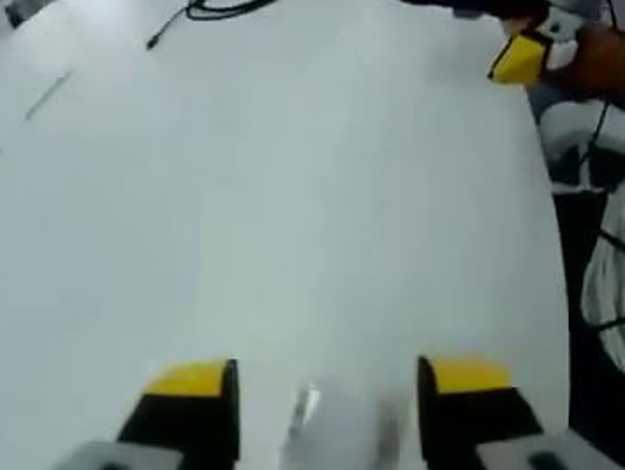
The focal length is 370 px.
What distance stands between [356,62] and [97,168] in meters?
0.27

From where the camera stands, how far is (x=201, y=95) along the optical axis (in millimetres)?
327

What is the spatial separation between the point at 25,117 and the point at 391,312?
50.0cm

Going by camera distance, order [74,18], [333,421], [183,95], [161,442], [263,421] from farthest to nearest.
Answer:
[74,18] > [183,95] > [263,421] > [333,421] > [161,442]

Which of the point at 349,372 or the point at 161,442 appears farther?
the point at 349,372

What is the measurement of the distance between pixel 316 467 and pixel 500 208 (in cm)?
19.0

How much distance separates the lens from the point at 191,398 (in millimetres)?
89

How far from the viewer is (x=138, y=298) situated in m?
0.21

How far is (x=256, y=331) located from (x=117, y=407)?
9.5cm

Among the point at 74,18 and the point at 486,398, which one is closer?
the point at 486,398

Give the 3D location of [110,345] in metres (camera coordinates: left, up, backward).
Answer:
(0.122, -0.071, -0.194)

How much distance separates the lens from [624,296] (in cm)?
26.7

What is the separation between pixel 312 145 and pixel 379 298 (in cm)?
13.0

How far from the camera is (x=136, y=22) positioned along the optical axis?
486 millimetres

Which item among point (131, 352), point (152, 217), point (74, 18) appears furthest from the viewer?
point (74, 18)

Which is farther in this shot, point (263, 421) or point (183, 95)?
point (183, 95)

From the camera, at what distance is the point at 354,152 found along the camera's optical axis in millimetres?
263

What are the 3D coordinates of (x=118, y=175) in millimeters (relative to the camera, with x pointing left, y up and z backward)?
(162, 46, -276)

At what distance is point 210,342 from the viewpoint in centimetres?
19.3

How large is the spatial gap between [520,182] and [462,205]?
52 millimetres

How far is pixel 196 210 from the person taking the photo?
0.809 feet

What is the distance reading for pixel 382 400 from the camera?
16.7 centimetres

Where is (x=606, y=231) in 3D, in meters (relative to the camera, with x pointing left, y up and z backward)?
(-0.335, -0.008, -0.326)
